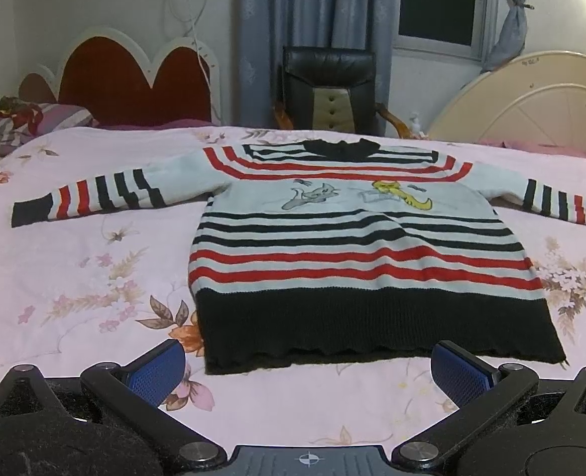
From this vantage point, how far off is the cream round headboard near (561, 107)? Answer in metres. 1.748m
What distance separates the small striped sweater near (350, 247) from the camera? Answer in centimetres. 45.5cm
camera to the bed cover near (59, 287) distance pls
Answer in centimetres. 38.9cm
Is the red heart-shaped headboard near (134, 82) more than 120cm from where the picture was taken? Yes
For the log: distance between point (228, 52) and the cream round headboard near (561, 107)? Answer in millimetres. 1942mm
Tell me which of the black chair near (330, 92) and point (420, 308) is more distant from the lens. The black chair near (330, 92)
